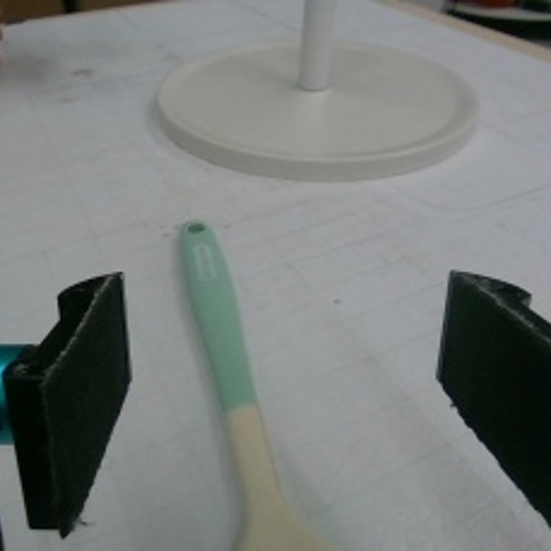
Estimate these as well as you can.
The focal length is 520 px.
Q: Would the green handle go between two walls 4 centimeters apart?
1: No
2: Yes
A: 2
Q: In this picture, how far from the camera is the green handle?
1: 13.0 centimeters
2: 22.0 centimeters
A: 2
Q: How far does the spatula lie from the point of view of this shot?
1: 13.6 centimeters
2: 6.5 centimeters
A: 1
